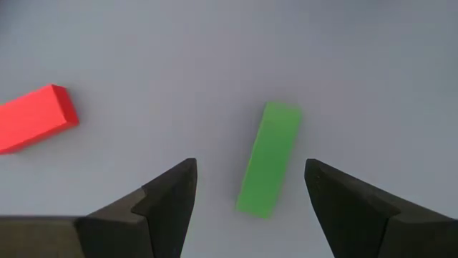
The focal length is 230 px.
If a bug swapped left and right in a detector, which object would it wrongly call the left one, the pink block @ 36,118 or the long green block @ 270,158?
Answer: the long green block
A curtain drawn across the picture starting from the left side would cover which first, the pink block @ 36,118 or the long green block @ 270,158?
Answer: the pink block
